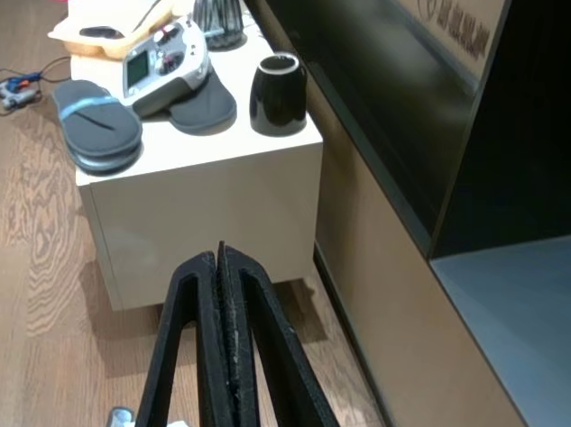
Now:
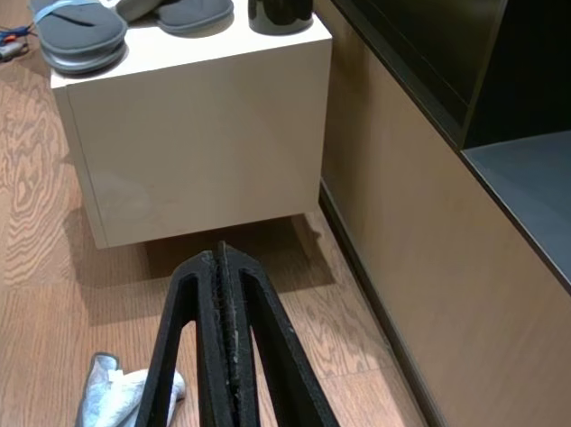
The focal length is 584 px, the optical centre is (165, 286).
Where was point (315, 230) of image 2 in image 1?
[310, 287]
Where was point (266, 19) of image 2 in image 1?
[265, 119]
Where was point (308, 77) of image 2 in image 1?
[303, 173]
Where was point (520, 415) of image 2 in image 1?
out of view
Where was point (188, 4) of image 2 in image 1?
[196, 106]
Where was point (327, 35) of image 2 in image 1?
[319, 137]
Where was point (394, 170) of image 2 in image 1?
[377, 254]
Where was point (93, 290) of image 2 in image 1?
[108, 343]
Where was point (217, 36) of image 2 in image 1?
[222, 134]
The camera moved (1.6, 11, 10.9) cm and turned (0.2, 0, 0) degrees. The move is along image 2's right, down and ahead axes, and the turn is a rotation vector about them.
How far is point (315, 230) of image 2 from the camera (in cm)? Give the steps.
Match in image 1: (310, 287)
Lens distortion: small
Without the rotation = (310, 287) rotated by (-0.2, 0, 0) degrees = (310, 289)
Disparity in y = 289 - 230 = 59 px
Pixels from centre = 289 - 286 = 3 px
Depth = (focal length * move down - pixels from centre * move ahead) / disparity = (584 * 11 - 3 * 10.9) / 59 = (6424 - 32.7) / 59 = 6391.3 / 59 = 108.3 cm
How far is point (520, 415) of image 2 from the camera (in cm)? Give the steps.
Match in image 1: out of view, so can't triangulate
Depth: about 57.5 cm
